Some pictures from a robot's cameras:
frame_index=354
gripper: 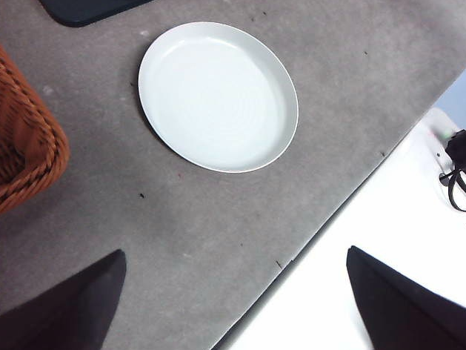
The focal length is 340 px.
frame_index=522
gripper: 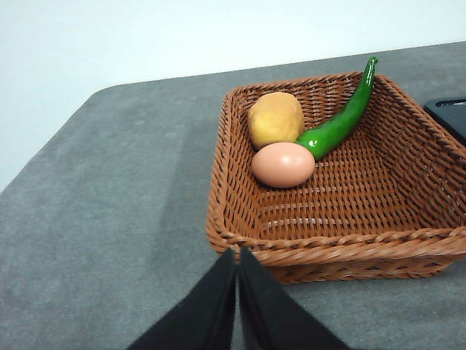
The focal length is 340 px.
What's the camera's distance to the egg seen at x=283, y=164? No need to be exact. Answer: About 30 centimeters.
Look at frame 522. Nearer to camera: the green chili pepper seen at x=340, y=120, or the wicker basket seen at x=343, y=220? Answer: The wicker basket.
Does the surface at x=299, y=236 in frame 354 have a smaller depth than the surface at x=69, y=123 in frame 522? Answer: Yes.
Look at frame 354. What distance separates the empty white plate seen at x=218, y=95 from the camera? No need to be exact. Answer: About 39 centimeters.
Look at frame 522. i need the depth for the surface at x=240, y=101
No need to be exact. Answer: About 42 centimeters.
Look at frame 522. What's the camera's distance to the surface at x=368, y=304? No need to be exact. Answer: About 23 centimeters.
